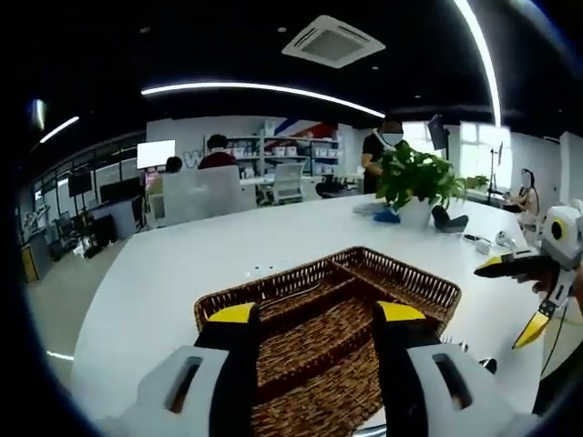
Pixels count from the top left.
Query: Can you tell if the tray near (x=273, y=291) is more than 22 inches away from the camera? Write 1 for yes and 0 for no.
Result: 0
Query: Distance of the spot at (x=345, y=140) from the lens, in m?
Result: around 5.135 meters
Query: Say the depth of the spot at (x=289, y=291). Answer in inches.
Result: around 13.1 inches
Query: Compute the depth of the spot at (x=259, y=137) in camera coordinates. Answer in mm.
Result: around 4270 millimeters
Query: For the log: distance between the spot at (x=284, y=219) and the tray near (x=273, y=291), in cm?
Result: around 52.1 centimeters
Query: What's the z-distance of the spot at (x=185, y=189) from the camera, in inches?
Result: around 32.9 inches
